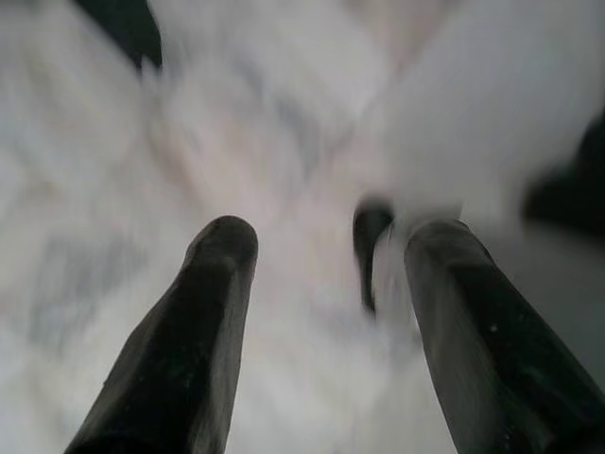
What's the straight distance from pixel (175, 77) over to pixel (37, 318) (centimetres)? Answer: About 46.5 cm.
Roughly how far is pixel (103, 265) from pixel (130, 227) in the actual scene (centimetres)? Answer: About 7.9 cm.
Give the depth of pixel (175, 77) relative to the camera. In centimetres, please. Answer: About 60.8 cm.
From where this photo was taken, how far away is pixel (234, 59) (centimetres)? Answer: About 60.2 cm.
